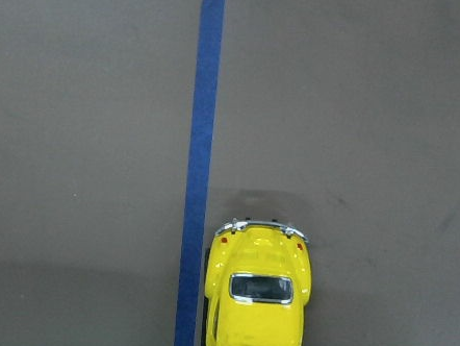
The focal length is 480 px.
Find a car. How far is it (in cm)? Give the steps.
Location: (258, 264)
Edge pixels: (203, 326), (302, 333)
Size in the image = √((302 − 203)² + (333 − 326)²) = 99 px
Real size ≈ 4.2 cm
Distance = focal length × real size ÷ size in the image = 480 × 4.2 ÷ 99 = 20.4 cm
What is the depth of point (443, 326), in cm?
23.0
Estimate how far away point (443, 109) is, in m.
0.209
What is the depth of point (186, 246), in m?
0.232
